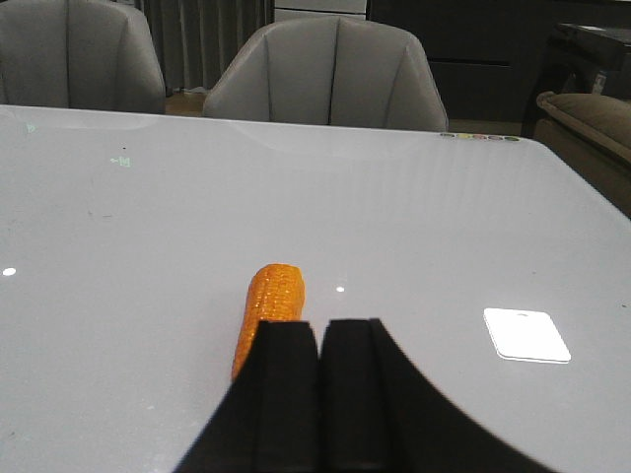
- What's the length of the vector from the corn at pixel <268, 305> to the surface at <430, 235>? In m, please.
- 0.259 m
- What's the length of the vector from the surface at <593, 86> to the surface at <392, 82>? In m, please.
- 1.118 m
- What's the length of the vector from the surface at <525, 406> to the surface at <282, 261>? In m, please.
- 0.240 m
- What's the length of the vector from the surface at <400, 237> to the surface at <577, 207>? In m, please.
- 0.264 m
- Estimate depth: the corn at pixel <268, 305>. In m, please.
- It's roughly 0.340 m from the lens.
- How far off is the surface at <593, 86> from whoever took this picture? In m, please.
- 1.714 m.
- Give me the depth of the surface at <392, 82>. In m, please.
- Its depth is about 0.980 m.
